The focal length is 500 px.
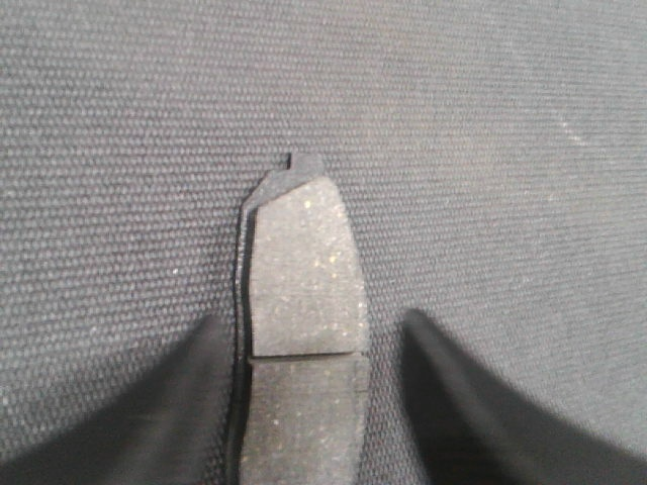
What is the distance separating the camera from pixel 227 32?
0.149m

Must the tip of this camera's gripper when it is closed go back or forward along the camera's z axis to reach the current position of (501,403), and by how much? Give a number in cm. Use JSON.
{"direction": "back", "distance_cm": 4.2}

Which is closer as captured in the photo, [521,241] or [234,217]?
[234,217]

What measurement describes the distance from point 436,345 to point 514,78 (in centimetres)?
13.1

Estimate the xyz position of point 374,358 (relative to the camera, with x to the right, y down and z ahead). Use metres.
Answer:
(0.019, 0.043, 0.158)

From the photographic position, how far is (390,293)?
0.530ft

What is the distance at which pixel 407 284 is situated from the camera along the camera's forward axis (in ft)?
0.539

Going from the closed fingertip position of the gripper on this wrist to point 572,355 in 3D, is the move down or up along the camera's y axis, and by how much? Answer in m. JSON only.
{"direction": "down", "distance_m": 0.020}

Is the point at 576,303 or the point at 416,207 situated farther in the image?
the point at 576,303

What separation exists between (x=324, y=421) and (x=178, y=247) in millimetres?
61

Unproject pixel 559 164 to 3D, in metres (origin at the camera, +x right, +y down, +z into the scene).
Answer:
(0.094, -0.022, 0.194)

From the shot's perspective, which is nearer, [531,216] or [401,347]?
[401,347]

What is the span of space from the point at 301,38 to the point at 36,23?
74 millimetres

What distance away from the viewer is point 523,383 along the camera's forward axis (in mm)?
177

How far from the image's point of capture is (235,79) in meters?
0.149

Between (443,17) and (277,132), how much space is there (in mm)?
79

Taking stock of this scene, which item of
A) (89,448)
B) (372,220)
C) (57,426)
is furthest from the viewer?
(372,220)

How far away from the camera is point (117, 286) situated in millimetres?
131

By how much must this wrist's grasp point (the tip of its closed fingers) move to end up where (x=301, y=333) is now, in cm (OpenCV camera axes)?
(-0.4, 0.1, 1.6)

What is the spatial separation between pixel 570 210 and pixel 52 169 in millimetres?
178

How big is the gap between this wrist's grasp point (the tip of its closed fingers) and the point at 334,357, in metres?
0.021

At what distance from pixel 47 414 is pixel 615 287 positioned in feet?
0.654

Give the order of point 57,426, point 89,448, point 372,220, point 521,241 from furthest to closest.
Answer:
point 521,241, point 372,220, point 57,426, point 89,448

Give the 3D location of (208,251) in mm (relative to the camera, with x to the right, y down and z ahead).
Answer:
(-30, 9, 141)

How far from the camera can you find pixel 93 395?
0.127 meters

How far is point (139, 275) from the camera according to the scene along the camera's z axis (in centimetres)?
13.3

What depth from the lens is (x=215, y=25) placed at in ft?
0.486
